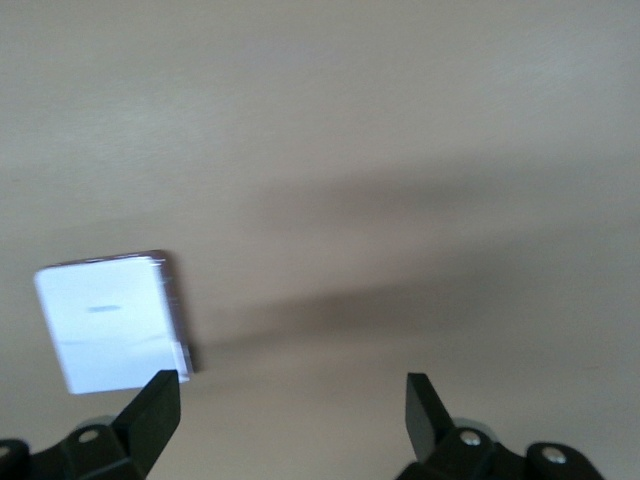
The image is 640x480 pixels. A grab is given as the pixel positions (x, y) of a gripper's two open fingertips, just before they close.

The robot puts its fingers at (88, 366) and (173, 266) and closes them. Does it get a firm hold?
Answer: No

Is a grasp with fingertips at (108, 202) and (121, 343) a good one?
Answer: No

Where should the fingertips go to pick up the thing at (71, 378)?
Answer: [[112, 249], [143, 382]]

